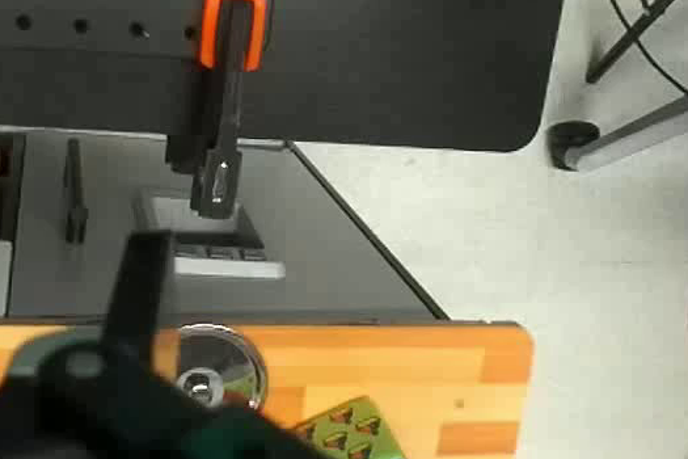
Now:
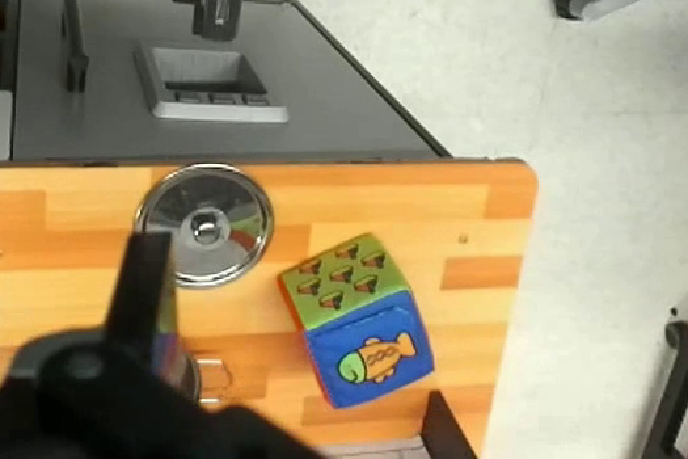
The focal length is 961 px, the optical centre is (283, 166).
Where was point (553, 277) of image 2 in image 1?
[553, 434]
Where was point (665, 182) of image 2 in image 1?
[664, 334]
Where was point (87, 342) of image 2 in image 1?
on the gripper
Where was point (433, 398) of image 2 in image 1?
out of view
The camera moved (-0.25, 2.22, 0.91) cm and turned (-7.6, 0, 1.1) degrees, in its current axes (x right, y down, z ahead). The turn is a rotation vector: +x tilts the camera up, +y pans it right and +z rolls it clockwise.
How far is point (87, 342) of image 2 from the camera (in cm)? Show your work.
Match in image 1: it moves with the camera, so can't triangulate
Estimated depth ≈ 11.7 cm
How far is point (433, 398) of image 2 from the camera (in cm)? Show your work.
Match in image 1: out of view, so can't triangulate
Estimated depth ≈ 76.9 cm
